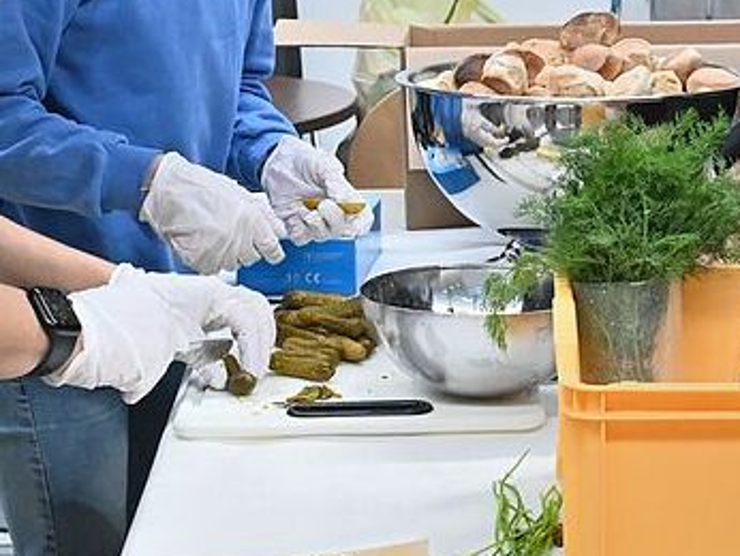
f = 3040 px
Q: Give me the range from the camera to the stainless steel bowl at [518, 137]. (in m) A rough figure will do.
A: about 2.55 metres
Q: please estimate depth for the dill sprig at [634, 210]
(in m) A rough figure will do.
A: about 2.08 metres
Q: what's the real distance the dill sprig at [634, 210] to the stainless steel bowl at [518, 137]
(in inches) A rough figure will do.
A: about 19 inches
